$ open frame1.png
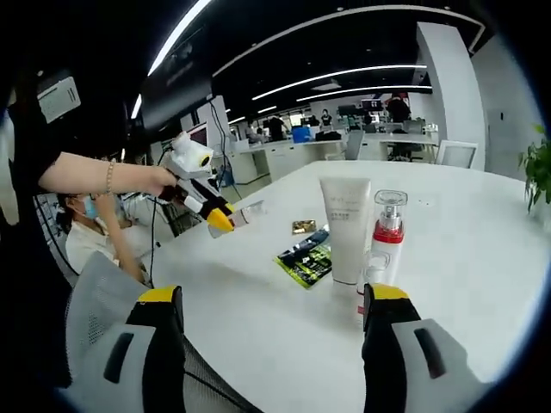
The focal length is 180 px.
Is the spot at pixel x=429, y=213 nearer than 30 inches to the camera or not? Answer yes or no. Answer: Yes.
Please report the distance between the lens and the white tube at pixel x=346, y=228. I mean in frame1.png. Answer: 8.1 inches.
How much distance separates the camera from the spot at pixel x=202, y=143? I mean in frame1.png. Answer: 28.5 inches.
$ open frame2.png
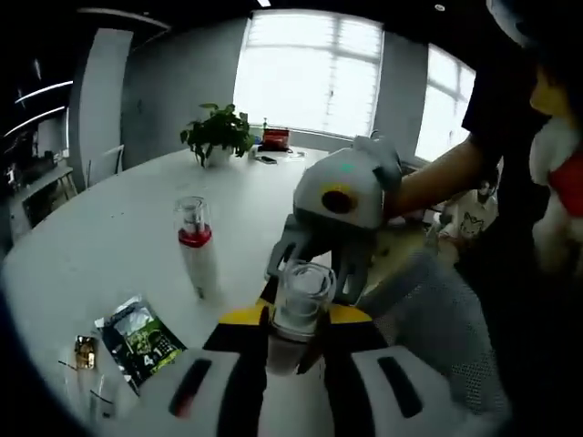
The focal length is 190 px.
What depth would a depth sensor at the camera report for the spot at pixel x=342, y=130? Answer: 85.7 inches.
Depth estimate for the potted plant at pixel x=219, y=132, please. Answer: 31.2 inches.
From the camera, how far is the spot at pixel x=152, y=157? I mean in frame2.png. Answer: 94.6 inches.
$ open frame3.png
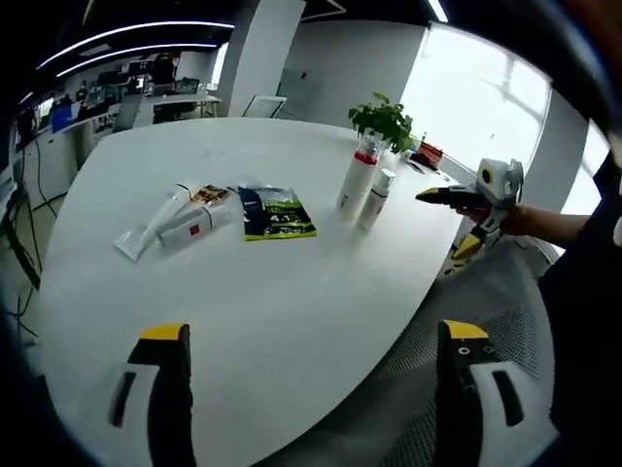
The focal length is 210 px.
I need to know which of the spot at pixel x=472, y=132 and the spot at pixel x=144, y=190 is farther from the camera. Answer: The spot at pixel x=472, y=132.
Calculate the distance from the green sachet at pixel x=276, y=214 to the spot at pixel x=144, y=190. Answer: 11.4 inches.
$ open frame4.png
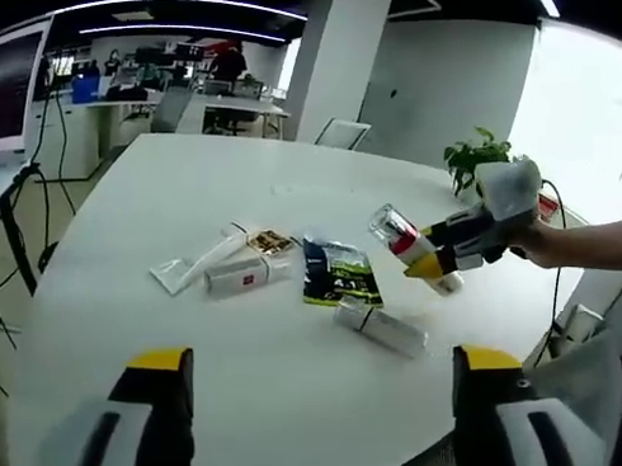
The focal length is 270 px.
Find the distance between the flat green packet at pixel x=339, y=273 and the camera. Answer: 16.4 inches.
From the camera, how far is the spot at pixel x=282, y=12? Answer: 148.6 inches.
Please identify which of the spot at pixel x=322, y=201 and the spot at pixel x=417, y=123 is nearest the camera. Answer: The spot at pixel x=322, y=201.
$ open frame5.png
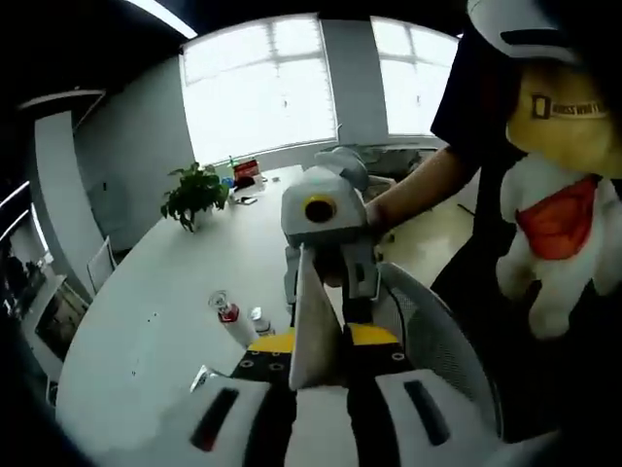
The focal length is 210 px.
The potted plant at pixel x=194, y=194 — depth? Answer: 33.9 inches.
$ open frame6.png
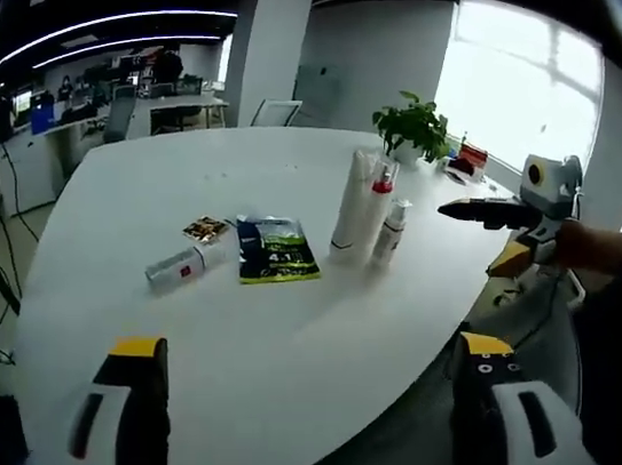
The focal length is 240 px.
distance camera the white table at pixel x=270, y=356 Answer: 9.4 inches.
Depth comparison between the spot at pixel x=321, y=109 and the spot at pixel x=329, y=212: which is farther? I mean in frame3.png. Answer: The spot at pixel x=321, y=109.
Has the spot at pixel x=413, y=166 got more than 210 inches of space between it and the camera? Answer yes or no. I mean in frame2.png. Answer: No.
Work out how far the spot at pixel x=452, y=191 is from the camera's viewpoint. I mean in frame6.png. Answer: 34.6 inches.
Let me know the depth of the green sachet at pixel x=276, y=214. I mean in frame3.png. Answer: 13.9 inches.
